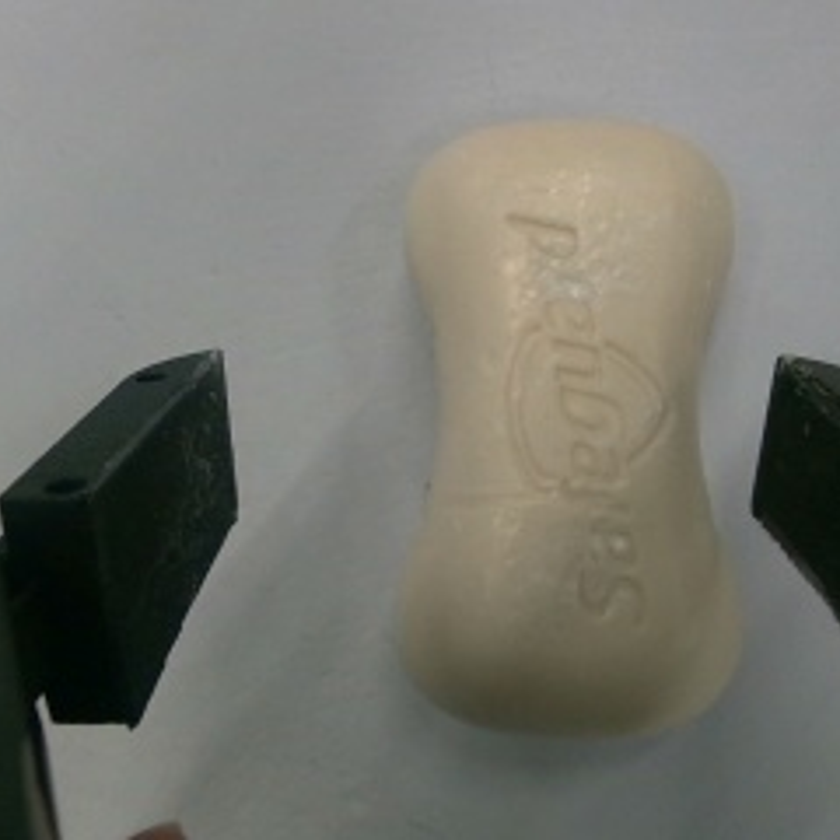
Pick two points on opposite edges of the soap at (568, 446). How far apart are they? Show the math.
True span ≈ 9.2 cm
Opposite edges: (568, 124), (568, 733)
Span in the image = 733 - 124 = 609 px
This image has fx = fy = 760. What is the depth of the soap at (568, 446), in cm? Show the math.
Depth = focal length * true span / span in the image = 760 * 9.2 / 609 = 11.5 cm
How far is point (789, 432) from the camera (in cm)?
9.7
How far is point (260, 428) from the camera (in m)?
0.14
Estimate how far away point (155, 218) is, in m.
0.14
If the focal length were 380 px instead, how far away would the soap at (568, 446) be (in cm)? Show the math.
Depth = focal length * true span / span in the image = 380 * 9.2 / 609 = 5.7 cm
